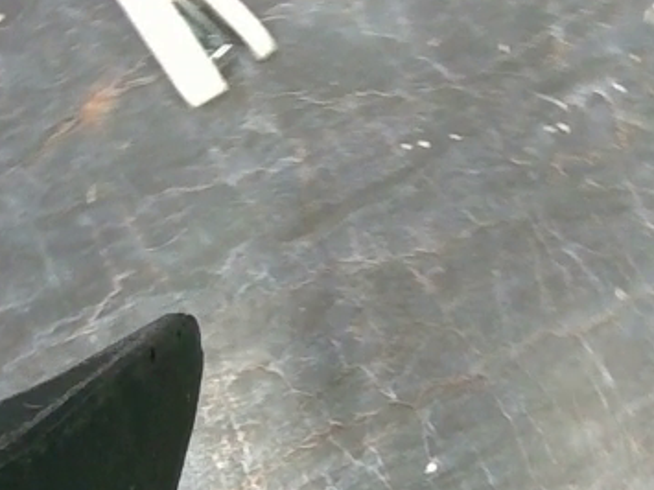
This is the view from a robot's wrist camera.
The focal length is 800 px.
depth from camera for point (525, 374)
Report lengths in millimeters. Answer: 318 millimetres
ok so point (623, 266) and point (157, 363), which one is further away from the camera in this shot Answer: point (623, 266)
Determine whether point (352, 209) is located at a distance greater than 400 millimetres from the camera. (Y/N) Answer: N
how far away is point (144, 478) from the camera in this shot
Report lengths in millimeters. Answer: 124 millimetres
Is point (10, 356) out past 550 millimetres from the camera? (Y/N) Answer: N
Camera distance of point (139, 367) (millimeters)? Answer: 123 millimetres
